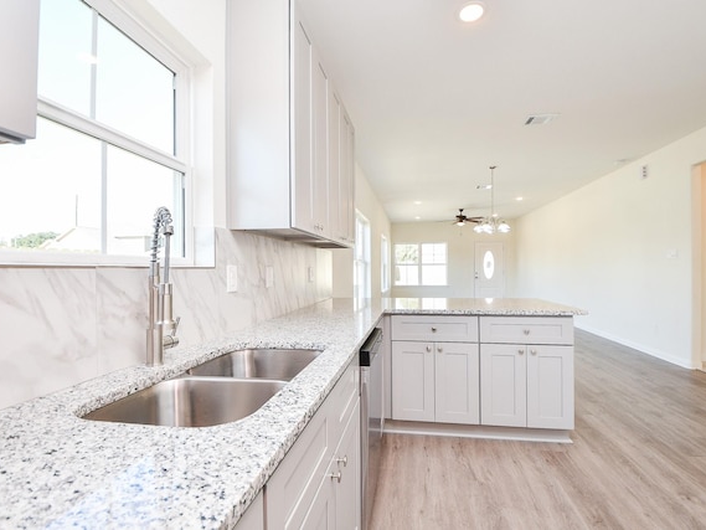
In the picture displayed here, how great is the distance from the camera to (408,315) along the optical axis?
2.49 metres

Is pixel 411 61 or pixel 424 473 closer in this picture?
pixel 424 473

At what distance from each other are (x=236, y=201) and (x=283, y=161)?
28cm

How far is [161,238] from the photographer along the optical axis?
4.35ft

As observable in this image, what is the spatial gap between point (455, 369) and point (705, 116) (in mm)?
3565

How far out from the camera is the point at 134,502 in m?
0.45

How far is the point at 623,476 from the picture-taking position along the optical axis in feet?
6.31

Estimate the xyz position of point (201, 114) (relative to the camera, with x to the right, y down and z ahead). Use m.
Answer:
(-0.65, -0.64, 1.53)

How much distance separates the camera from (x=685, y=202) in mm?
3879

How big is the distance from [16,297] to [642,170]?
610 centimetres

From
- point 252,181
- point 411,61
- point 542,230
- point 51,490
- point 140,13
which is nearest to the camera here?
point 51,490

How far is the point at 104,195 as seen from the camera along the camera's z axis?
1119 mm

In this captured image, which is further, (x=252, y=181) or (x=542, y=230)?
(x=542, y=230)

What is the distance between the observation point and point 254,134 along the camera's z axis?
161 cm

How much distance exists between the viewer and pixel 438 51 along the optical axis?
90.6 inches

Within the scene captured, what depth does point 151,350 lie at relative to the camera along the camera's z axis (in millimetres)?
1073

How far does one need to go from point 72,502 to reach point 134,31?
1.42 meters

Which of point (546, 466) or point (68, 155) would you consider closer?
point (68, 155)

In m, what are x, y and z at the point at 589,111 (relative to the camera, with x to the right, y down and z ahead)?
(2.17, -1.41, 3.15)

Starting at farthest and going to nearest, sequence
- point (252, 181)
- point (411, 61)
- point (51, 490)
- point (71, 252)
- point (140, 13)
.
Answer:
point (411, 61)
point (252, 181)
point (140, 13)
point (71, 252)
point (51, 490)

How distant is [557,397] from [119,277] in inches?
99.5

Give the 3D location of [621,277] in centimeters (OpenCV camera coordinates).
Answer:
(397, 18, 509)

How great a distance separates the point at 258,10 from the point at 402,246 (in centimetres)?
912
